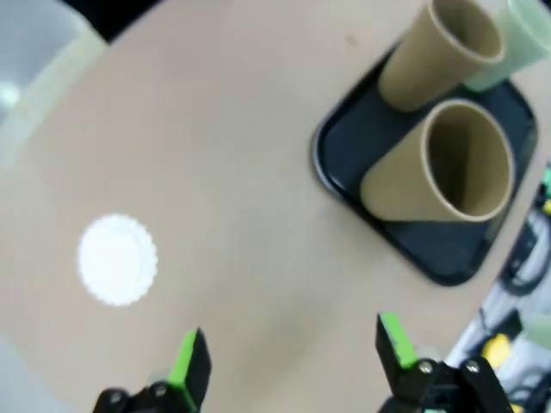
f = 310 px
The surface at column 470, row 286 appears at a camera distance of 13.3 in.
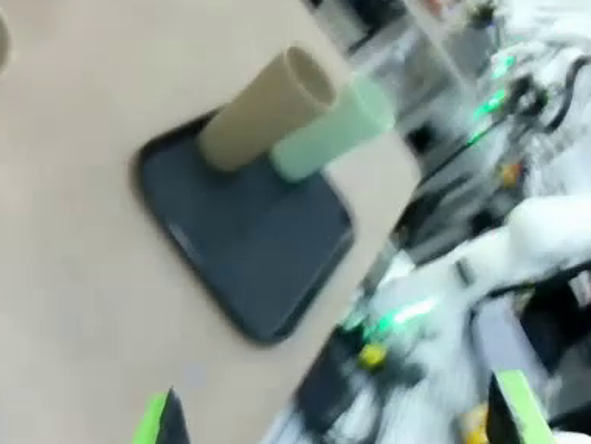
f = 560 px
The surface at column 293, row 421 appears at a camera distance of 30.9 in.
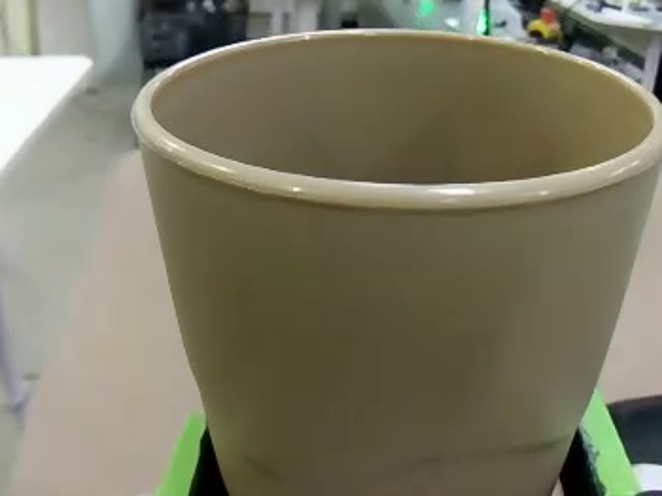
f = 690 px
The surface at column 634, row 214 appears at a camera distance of 3.0 in.
